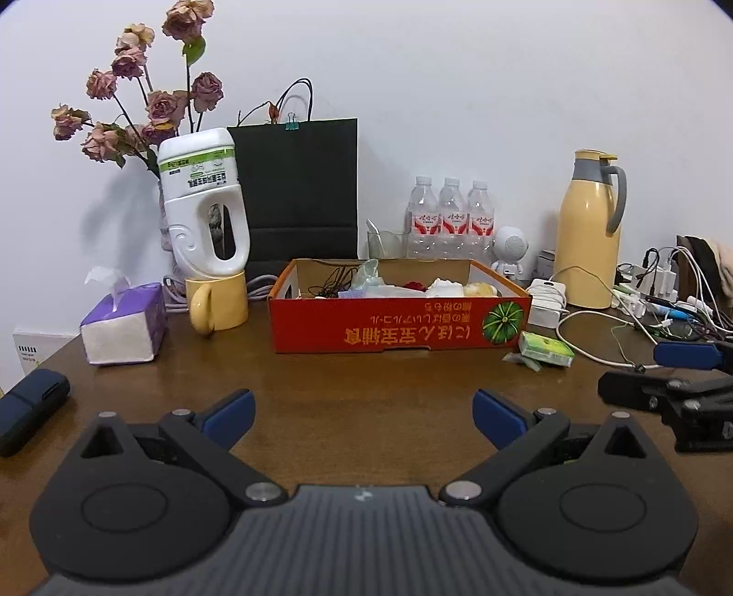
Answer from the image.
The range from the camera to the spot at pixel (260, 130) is 54.7 centimetres.
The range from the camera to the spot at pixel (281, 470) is 22.7 centimetres.
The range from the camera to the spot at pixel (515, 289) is 43.8 centimetres.
